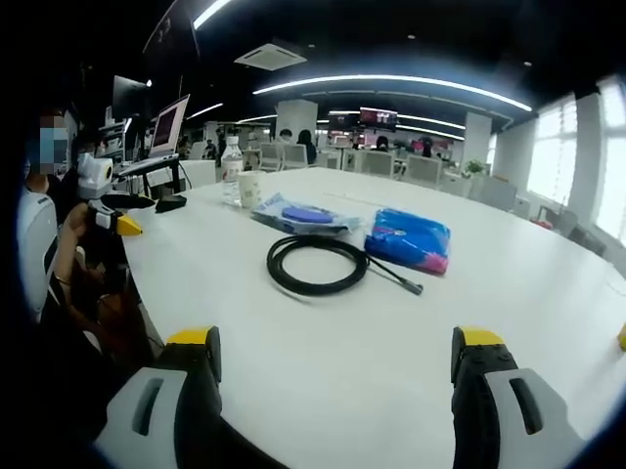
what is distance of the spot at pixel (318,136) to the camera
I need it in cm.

486.3

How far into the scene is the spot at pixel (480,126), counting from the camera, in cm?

406.3

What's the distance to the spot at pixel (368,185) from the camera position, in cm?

85.4

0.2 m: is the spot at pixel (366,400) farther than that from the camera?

no

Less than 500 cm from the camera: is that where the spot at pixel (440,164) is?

yes

